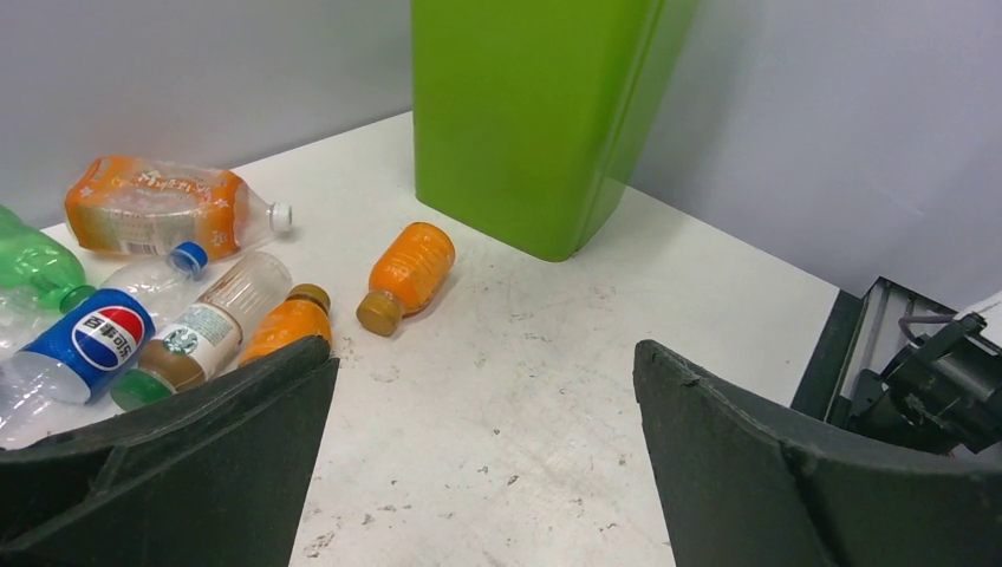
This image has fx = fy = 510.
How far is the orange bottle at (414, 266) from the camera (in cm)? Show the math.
Physical size: about 12.3 cm
Edges: (366, 328), (443, 232)
Size in the image = sqrt((443 - 366)^2 + (328 - 232)^2) = 123 px
Distance from the camera = focal length * physical size / size in the image = 510 * 12.3 / 123 = 51.0 cm
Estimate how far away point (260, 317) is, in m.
0.455
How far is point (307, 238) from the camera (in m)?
0.588
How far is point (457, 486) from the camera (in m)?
0.393
